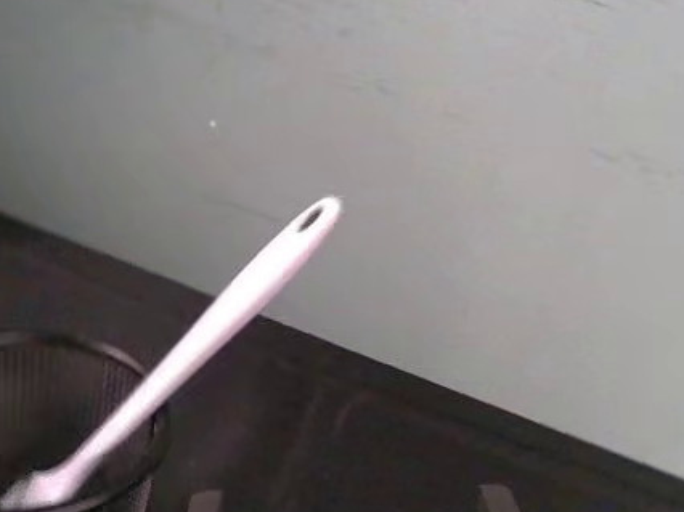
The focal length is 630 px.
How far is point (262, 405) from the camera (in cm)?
38.7
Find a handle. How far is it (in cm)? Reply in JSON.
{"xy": [278, 262], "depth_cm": 19.8}
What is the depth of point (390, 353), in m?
0.810
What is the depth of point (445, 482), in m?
0.364
